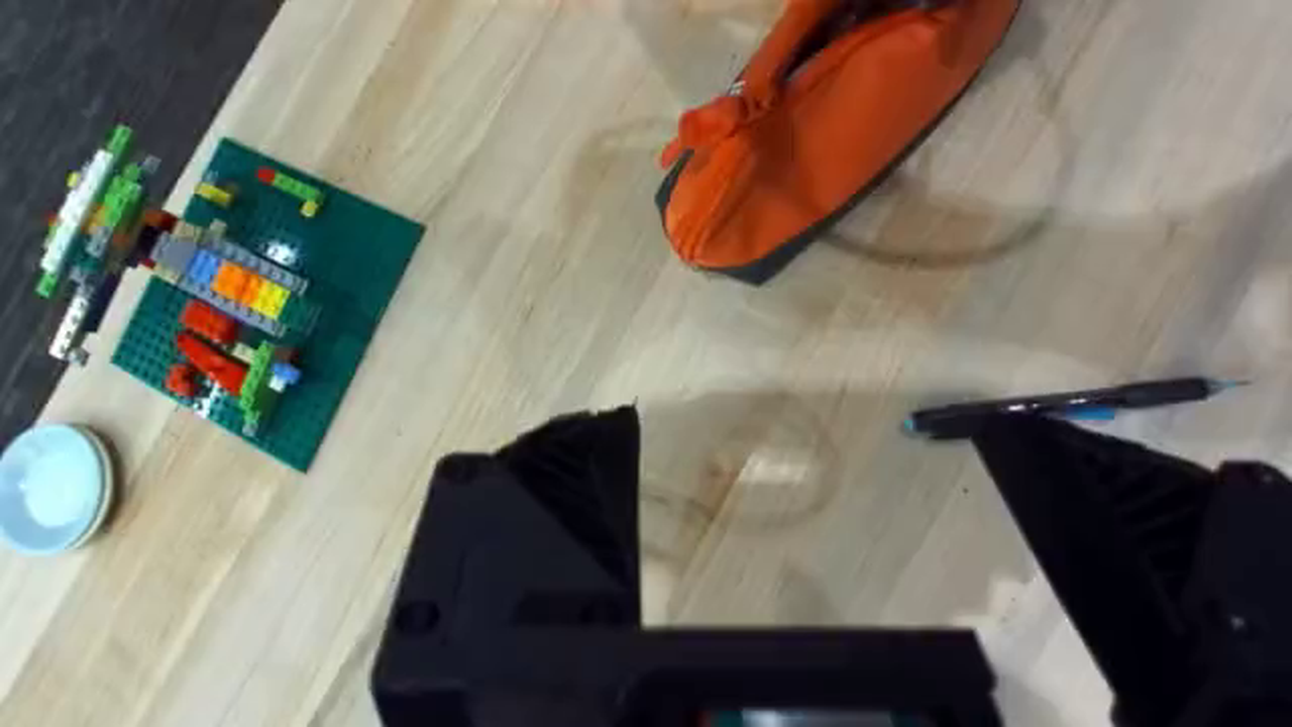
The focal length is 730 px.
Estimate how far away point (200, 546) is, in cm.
43.9
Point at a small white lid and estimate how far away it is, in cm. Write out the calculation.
Pixel: (51, 485)
Edges: (58, 423), (58, 552)
Size in pixels = 552 - 423 = 129 px
True size ≈ 7.8 cm
Depth = focal length * true size / size in pixels = 730 * 7.8 / 129 = 44.1 cm
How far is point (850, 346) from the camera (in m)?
0.376
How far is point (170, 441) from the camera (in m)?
0.454
